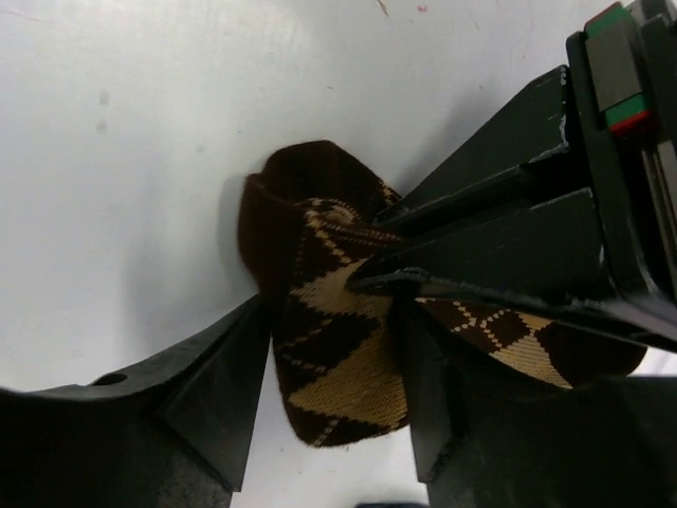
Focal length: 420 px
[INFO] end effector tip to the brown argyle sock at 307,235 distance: 0.041 meters
